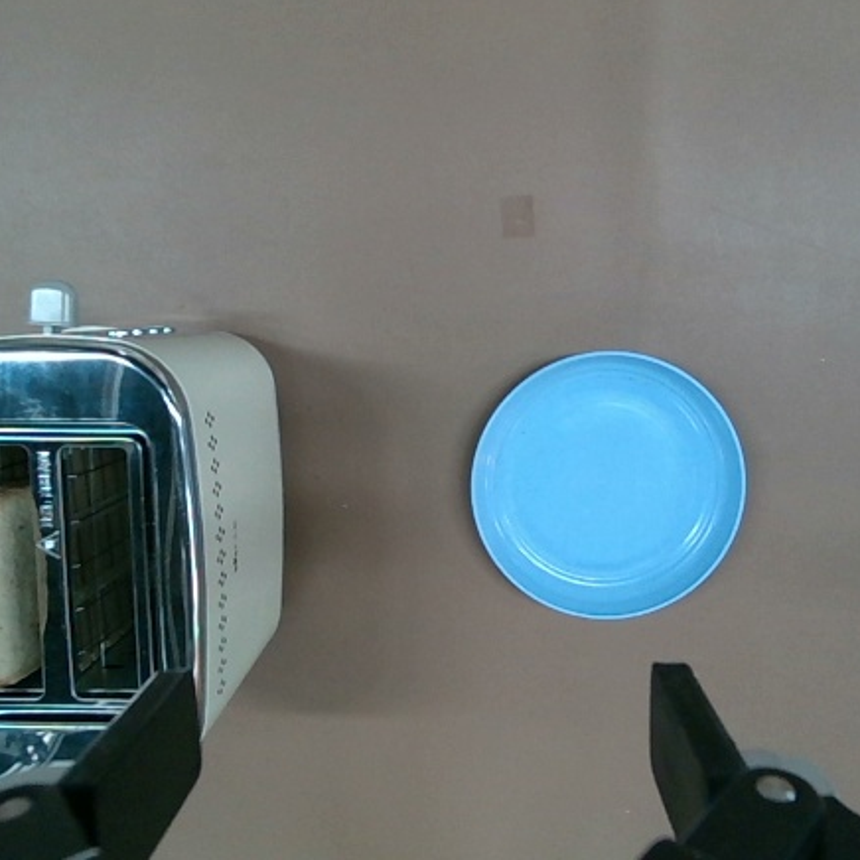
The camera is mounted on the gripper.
Edge to edge, how wide is the plate located at column 610, row 476?
(a) 0.30m
(b) 0.20m
(b)
Which is the more faraway one, the toaster or the plate located at column 610, row 476?
(a) the plate
(b) the toaster
(a)
What is the distance between the plate located at column 610, row 476 and the toaster located at column 141, row 430, measured point to point?
(a) 0.33m
(b) 0.18m
(c) 0.10m
(d) 0.58m
(a)
